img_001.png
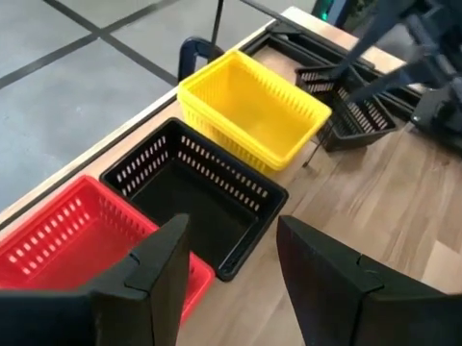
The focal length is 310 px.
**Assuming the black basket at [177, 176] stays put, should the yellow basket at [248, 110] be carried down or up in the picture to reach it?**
Down

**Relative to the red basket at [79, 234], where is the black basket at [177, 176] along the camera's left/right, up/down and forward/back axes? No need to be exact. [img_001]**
10 centimeters to the right; 6 centimeters up; 7 centimeters forward

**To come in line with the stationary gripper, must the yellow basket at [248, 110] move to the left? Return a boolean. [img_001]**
True

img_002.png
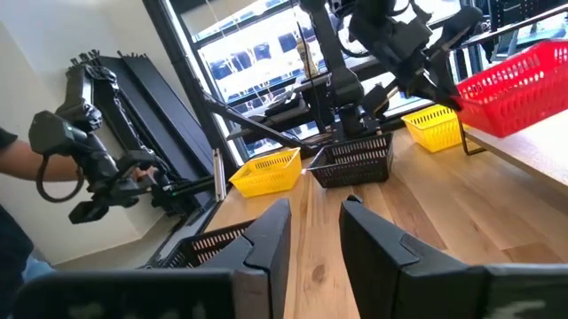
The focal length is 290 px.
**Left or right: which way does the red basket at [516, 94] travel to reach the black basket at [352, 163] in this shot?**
Left

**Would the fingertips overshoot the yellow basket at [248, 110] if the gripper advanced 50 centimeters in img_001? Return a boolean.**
True

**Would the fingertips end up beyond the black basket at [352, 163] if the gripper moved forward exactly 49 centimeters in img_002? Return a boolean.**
True

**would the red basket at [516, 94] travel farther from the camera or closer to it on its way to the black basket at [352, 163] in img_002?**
Farther

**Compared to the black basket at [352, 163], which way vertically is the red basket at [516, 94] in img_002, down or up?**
Up

